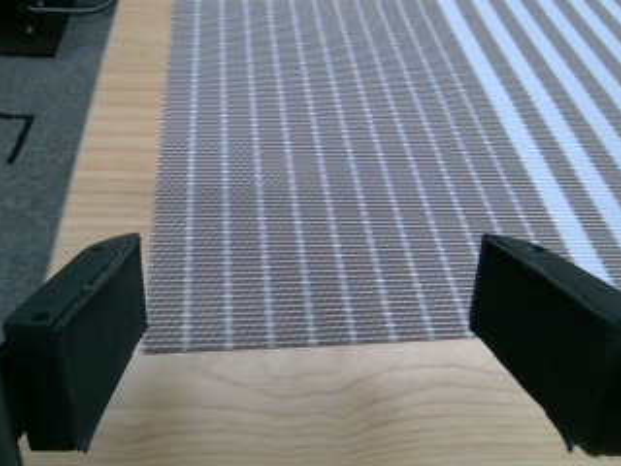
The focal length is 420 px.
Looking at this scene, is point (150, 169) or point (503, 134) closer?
point (150, 169)

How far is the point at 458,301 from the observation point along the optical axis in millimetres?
146

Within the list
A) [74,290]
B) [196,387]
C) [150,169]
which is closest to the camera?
[74,290]

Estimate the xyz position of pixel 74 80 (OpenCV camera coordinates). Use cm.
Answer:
(-64.3, -41.6, 108.8)

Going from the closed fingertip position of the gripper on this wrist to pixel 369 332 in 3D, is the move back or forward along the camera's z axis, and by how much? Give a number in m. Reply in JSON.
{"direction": "forward", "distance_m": 0.020}

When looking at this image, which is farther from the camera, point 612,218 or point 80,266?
point 612,218

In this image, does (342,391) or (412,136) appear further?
(412,136)

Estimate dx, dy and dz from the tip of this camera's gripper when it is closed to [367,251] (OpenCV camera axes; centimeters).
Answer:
(2.1, -0.1, 3.6)

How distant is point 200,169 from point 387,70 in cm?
10.9

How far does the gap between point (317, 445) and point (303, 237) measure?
0.066 meters

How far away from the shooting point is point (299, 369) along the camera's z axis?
125 mm

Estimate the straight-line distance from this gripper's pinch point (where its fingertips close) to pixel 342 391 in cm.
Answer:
4.1

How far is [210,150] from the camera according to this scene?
0.164 metres

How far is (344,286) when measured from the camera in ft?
0.465

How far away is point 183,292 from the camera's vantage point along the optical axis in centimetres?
13.0

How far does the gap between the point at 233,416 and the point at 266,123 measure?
0.377ft

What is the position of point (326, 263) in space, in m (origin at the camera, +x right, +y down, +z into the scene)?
(0.005, 0.010, 0.145)

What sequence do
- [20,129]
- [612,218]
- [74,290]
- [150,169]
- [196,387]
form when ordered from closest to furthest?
[74,290]
[196,387]
[150,169]
[612,218]
[20,129]

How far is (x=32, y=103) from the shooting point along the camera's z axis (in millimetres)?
1019

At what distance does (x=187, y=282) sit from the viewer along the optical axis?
0.132 m

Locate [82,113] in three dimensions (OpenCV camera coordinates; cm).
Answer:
(-58.6, -30.7, 102.8)

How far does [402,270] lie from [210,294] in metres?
0.066

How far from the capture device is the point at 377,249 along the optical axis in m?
0.152

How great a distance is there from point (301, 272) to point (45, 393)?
9.0 centimetres

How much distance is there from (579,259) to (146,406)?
158mm

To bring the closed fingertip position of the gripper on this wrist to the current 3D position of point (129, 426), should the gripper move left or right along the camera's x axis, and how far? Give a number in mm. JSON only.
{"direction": "left", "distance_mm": 48}

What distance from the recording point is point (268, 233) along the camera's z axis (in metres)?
0.147
